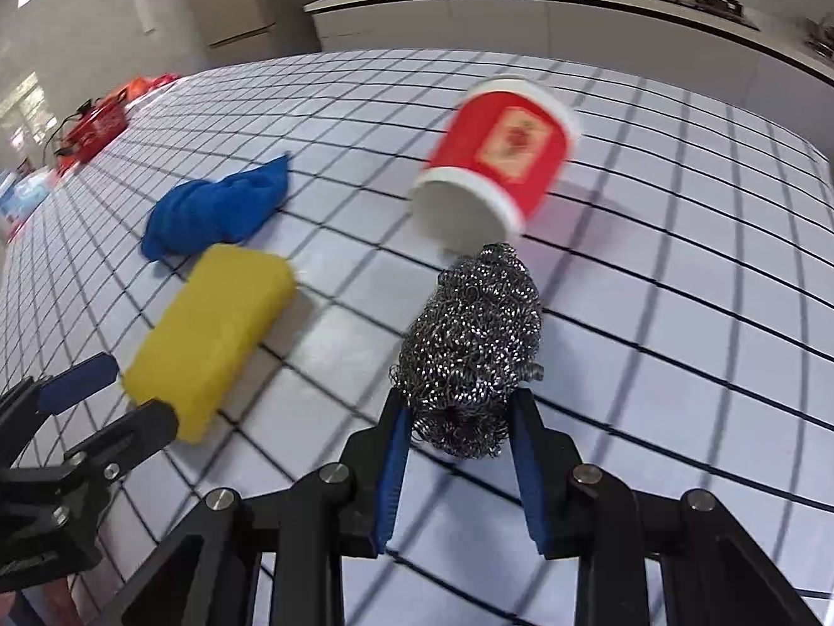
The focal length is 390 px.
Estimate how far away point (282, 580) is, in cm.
4.5
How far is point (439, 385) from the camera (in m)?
0.10
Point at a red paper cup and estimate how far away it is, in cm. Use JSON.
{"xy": [490, 174], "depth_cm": 15.2}
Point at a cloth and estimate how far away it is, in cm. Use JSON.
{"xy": [202, 213], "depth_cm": 20.3}
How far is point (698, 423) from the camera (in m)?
0.13
